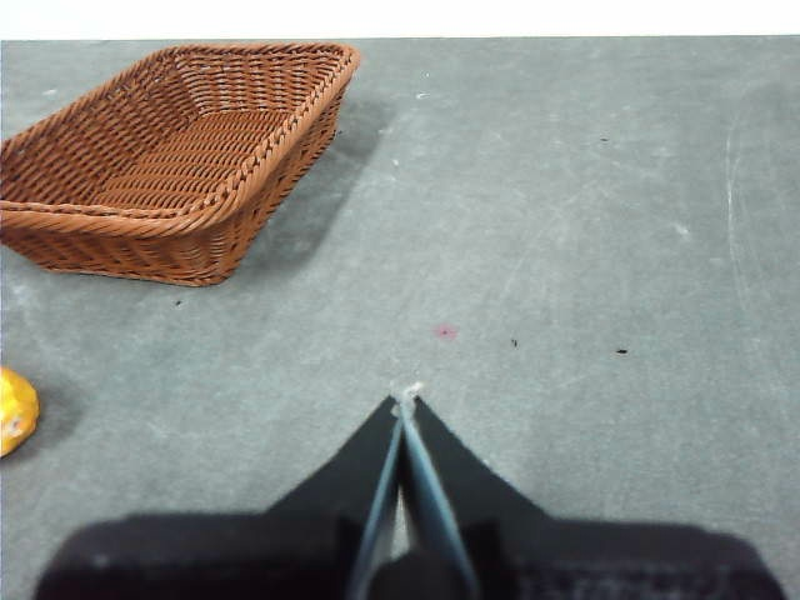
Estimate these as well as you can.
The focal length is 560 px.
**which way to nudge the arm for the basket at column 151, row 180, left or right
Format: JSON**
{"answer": "left"}

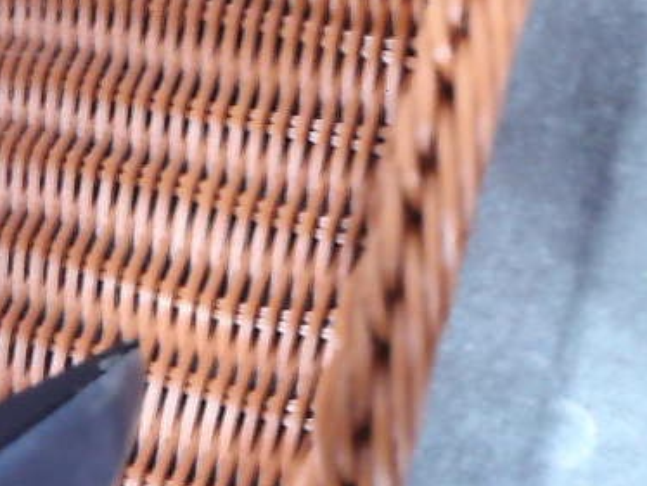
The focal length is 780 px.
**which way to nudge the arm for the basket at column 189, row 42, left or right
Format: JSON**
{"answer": "left"}

